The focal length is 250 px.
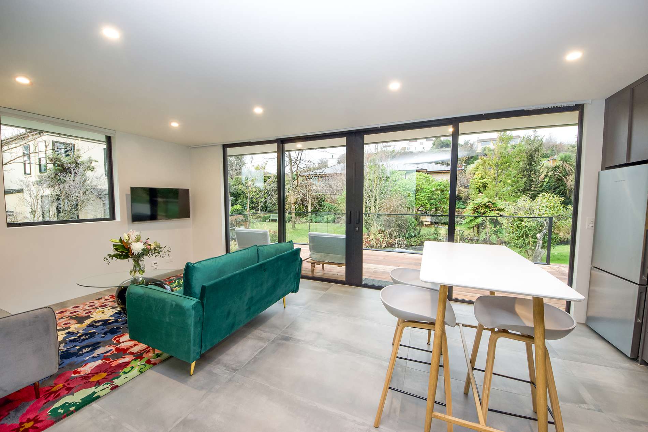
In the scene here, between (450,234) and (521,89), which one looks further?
(450,234)

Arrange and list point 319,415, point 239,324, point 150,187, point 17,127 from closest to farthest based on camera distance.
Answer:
point 319,415
point 239,324
point 17,127
point 150,187

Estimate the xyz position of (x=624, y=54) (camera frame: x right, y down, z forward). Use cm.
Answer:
(216, -116, 177)

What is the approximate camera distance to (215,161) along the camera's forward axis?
4953mm

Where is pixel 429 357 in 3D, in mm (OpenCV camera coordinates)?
(975, 1306, 2271)

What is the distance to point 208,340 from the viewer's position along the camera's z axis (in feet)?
6.64

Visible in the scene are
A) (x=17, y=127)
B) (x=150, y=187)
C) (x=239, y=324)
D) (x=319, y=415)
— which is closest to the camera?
(x=319, y=415)

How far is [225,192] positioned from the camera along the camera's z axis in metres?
5.00

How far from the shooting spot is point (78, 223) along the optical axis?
3.54 metres

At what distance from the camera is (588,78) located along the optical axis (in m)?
2.14

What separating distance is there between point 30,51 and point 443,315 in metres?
3.26

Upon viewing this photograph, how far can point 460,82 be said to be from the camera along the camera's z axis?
7.33 ft

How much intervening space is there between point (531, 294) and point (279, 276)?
7.64 ft

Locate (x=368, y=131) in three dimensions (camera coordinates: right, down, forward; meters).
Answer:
(0.67, -1.29, 3.74)

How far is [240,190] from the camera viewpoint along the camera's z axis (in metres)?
4.92

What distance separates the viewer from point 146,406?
170 centimetres

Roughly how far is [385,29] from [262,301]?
2575mm

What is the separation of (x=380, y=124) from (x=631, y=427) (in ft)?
11.5

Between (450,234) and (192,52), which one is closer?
(192,52)

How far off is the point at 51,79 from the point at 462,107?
409 cm

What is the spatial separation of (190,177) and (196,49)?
13.0 feet

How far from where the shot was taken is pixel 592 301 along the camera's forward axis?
8.74 feet
